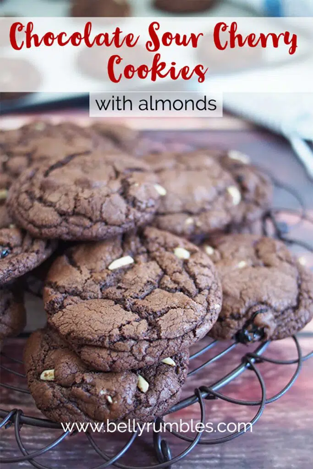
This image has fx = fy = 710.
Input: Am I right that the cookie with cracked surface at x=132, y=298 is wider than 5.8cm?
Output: yes
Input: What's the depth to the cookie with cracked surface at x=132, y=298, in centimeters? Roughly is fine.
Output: 32cm
